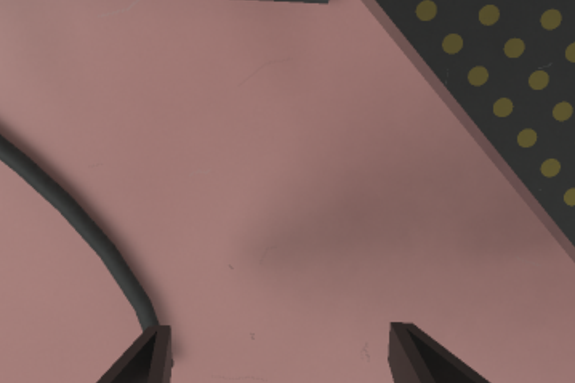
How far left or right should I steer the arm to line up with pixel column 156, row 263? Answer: Left: 0.9 inches
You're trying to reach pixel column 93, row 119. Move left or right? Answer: Left
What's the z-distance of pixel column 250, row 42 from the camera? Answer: 5.0 inches
